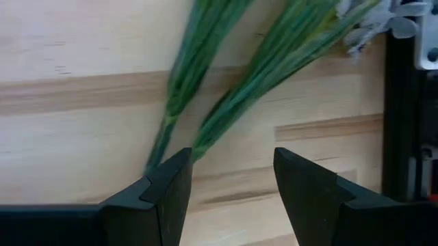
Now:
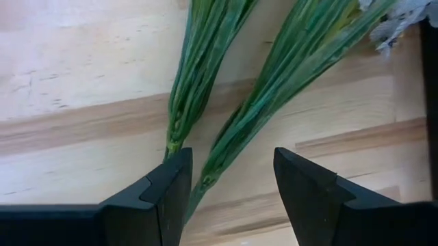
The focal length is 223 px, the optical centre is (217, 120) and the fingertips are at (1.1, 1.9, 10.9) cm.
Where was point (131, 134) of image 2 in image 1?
[129, 106]
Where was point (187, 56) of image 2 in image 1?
[190, 38]
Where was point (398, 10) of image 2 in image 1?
[368, 21]
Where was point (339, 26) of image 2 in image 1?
[320, 29]
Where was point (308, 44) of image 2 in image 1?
[294, 41]
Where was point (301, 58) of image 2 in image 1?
[286, 52]
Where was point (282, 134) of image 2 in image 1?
[263, 117]
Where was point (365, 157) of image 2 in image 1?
[333, 143]
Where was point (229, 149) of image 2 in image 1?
[217, 126]
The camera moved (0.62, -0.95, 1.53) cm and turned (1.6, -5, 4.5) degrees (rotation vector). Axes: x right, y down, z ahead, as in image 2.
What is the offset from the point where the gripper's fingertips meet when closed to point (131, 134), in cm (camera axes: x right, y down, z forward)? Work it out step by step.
Same point in image 1: (129, 106)
Lens distortion: small
With the camera's turn undone = (129, 106) rotated by (-1.6, 5, -4.5) degrees = (150, 119)
Disparity in x = 150 - 131 = 19 px
Pixels from centre = 150 - 217 = -67 px
Depth = (focal length * move right - pixels from centre * move ahead) / disparity = (223 * 0.62 - (-67) * 1.53) / 19 = (138.26 - (-102.51)) / 19 = 240.77 / 19 = 12.7 cm
Right of the camera = (x - centre x) * depth / focal length = (131 - 217) * 12.7 / 223 = -4.9 cm
Down from the camera = (y - centre y) * depth / focal length = (134 - 120) * 12.7 / 223 = 0.8 cm
From the fingertips = (right, down, depth) - fingertips = (-4.9, 0.8, 12.7) - (1.1, 1.9, 10.9) = (-6.0, -1.1, 1.8) cm
Is that point where the fingertips would close? no
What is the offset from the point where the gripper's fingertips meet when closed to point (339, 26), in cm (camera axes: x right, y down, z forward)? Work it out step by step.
Same point in image 1: (320, 29)
Lens distortion: small
With the camera's turn undone = (320, 29) rotated by (-1.6, 5, -4.5) degrees = (336, 24)
Disparity in x = 336 - 339 = -3 px, too small to triangulate
Estimated depth: about 12.2 cm
Right of the camera = (x - centre x) * depth / focal length = (339 - 217) * 12.2 / 223 = 6.7 cm
Down from the camera = (y - centre y) * depth / focal length = (26 - 120) * 12.2 / 223 = -5.1 cm
From the fingertips = (right, down, depth) - fingertips = (6.7, -5.1, 12.2) - (1.1, 1.9, 10.9) = (5.6, -7.0, 1.3) cm
Is that point where the fingertips would close? no
